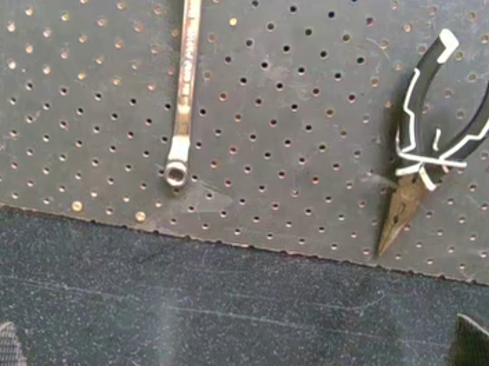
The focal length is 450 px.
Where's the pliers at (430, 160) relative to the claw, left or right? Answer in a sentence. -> The pliers at (430, 160) is positioned to the gripper's right.
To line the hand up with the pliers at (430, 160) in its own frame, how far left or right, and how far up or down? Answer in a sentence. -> In the gripper frame, pointing the fingers straight at the pliers at (430, 160) calls for a shift of 12.2 centimeters to the right and 4.5 centimeters down.
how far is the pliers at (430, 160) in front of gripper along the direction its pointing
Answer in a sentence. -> Depth-wise, along the approach, the pliers at (430, 160) lies in front of the fingers by 20.6 centimeters.
